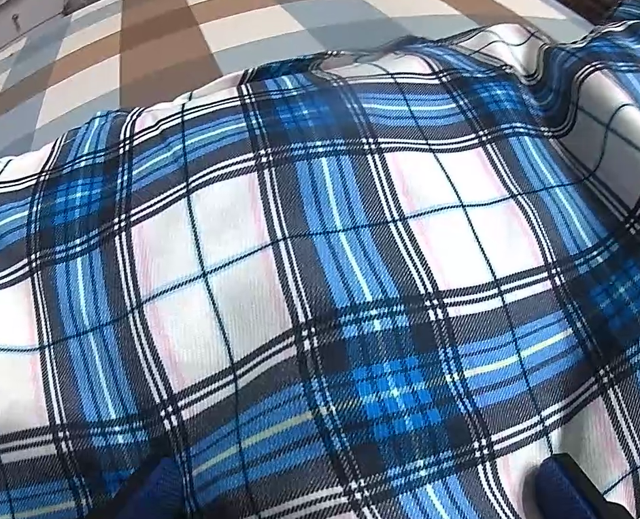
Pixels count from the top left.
> How far is point (564, 505) from where the picture was taken? Use a full sentence.
The camera is separated from point (564, 505) by 2.9in.
> Tell me the distance from the viewpoint to point (167, 506). Use a full sentence.
Seen from the camera, point (167, 506) lies at a depth of 3.5in.
> Checking: how far is point (528, 488) from my camera right now? Use a full sentence.
From the look of it, point (528, 488) is 3.4in from the camera.
> What distance separates point (357, 9) from the camera? Use a full sentence.
The camera sees point (357, 9) at a depth of 11.4in.
> If I'm looking through this camera, how far away is point (400, 20)? Use a full sentence.
From the viewpoint of this photo, point (400, 20) is 10.9in away.
